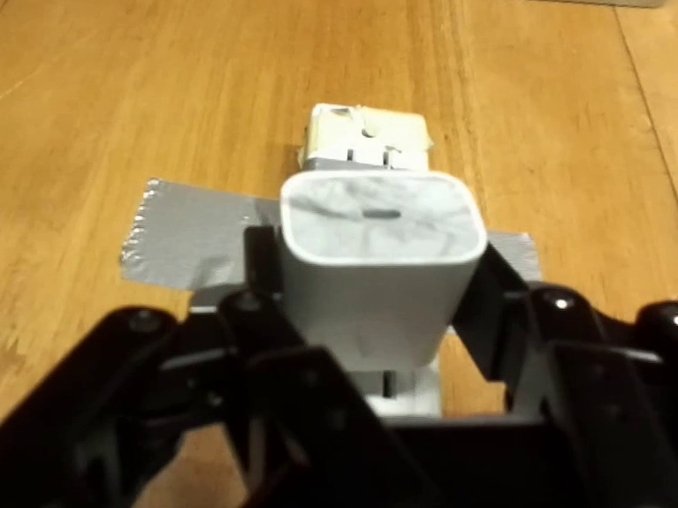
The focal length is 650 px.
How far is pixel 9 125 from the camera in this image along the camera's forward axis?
25.4 cm

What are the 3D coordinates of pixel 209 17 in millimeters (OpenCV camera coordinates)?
(-64, -117, 313)

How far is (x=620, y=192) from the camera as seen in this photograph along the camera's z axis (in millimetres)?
282

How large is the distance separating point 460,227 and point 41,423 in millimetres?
96

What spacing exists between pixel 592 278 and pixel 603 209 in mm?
37

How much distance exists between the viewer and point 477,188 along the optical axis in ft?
0.89

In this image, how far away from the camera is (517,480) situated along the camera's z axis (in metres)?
0.09

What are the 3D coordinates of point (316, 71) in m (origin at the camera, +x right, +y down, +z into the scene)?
(-0.011, -0.085, 0.301)

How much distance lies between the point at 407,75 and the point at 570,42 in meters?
0.09

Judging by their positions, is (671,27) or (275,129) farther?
(671,27)

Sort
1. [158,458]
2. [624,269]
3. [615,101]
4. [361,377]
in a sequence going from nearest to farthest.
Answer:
[158,458] < [361,377] < [624,269] < [615,101]

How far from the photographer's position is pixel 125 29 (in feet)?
0.98

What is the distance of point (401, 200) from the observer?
5.92 inches

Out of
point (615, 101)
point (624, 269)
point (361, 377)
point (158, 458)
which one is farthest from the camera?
point (615, 101)

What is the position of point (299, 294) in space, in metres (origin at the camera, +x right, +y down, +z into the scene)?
(-0.009, 0.009, 0.145)

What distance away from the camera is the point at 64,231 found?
8.98 inches

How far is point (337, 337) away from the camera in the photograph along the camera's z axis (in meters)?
0.16

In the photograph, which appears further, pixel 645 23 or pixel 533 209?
pixel 645 23

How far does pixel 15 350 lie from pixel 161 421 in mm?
111

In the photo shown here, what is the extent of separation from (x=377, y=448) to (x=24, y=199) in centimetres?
20.0

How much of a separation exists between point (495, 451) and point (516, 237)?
17.1cm

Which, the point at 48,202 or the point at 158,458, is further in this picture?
the point at 48,202

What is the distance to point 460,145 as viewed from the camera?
0.28 meters
